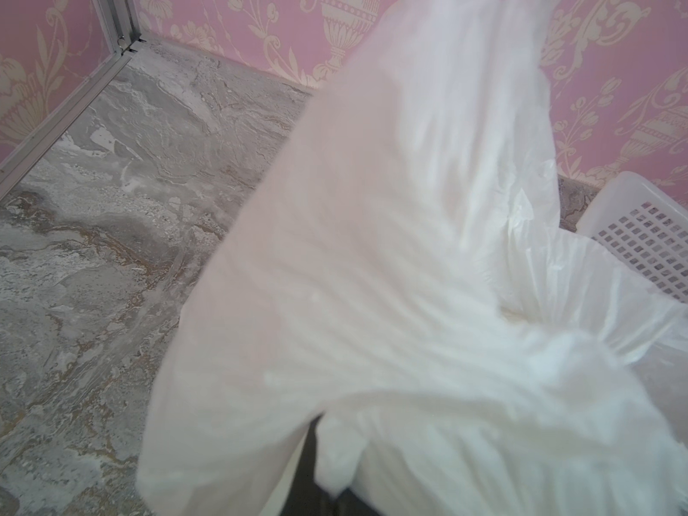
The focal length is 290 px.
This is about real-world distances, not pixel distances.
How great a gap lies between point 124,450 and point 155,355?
0.061 metres

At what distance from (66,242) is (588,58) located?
0.681m

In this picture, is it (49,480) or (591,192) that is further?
(591,192)

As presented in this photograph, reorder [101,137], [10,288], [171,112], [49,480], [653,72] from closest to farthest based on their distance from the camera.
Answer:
[49,480] < [10,288] < [101,137] < [171,112] < [653,72]

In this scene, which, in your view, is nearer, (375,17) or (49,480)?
(49,480)

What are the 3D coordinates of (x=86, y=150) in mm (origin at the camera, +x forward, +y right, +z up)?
(294, -274, 106)

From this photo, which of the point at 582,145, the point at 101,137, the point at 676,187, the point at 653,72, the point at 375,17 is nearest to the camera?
the point at 101,137

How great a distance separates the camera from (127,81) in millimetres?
356

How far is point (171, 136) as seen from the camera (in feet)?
1.104

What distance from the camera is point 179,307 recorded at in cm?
25.3

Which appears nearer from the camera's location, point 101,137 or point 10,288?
point 10,288

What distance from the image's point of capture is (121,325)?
233 mm

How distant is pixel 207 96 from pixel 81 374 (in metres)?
0.337

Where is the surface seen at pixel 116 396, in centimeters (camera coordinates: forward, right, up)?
(21.1, -17.1, -9.7)

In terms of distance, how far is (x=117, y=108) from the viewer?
33.1 centimetres

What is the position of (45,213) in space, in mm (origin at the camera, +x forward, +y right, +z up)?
(253, -274, 38)

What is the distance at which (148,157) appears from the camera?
314 mm

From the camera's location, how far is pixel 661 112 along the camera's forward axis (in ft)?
1.591

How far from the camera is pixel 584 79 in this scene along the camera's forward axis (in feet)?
1.491

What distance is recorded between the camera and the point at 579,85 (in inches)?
18.14

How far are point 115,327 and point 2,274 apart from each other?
98 millimetres

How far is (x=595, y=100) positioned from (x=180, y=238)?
25.12 inches

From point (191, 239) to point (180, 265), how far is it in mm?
29
